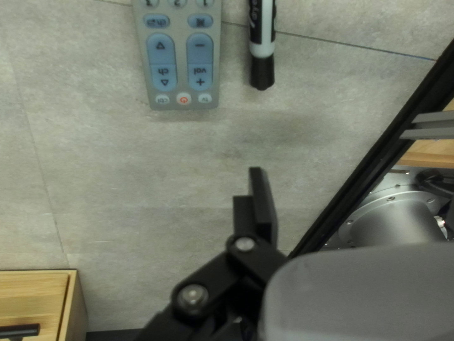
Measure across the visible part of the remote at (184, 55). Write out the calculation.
Actual size ≈ 4.6 cm
Opposite edges: (141, 55), (219, 55)
Size in the image = 219 − 141 = 78 px
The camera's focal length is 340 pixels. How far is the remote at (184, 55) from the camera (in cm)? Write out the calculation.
Distance from the camera = focal length × actual size ÷ size in the image = 340 × 4.6 ÷ 78 = 20.1 cm
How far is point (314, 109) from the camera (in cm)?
27.6
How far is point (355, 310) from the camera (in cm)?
6.8
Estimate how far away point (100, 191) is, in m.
0.325
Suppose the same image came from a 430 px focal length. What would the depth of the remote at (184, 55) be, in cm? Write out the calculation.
Distance from the camera = focal length × actual size ÷ size in the image = 430 × 4.6 ÷ 78 = 25.4 cm
